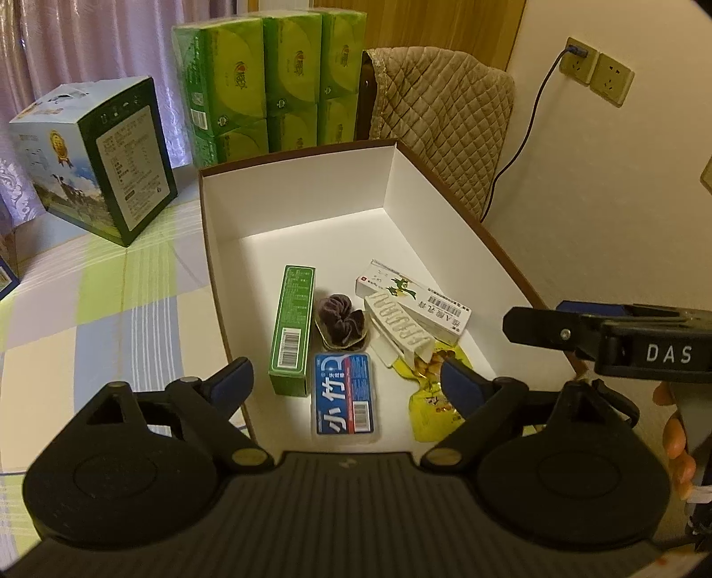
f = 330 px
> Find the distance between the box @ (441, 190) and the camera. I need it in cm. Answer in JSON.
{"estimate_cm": 34.9}
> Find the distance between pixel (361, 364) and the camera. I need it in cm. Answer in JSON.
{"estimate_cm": 29.7}
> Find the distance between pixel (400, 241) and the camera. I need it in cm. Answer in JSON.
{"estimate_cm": 44.5}
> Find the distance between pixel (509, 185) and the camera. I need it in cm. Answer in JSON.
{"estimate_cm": 77.9}
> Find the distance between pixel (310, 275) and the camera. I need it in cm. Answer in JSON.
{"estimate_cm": 32.3}
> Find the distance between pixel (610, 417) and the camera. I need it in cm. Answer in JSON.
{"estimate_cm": 6.3}
